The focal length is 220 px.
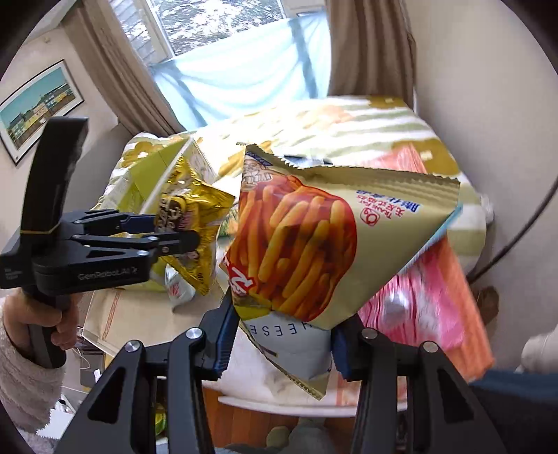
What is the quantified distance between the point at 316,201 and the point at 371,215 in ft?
0.062

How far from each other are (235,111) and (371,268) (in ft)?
5.526

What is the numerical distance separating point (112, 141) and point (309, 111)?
55.69 inches

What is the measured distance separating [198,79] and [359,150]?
1.309 metres

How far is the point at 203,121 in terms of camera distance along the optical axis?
146.1 cm

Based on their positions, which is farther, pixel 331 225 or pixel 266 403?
pixel 266 403

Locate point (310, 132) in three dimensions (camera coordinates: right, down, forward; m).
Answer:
(0.136, -0.465, 0.852)

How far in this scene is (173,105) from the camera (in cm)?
129.3

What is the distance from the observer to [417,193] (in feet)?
0.204

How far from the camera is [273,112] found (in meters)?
1.046

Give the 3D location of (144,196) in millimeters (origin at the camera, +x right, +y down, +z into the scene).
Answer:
(-373, -118, 499)

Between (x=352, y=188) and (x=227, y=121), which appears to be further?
(x=227, y=121)

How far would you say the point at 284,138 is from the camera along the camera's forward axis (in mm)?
871

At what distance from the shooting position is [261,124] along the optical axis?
3.373ft

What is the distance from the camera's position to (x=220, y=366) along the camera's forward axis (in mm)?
67

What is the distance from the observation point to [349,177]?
74 mm

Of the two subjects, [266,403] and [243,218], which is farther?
[266,403]

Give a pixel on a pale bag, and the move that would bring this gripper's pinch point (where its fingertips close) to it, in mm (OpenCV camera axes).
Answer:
(296, 346), offset (7, 12, -41)
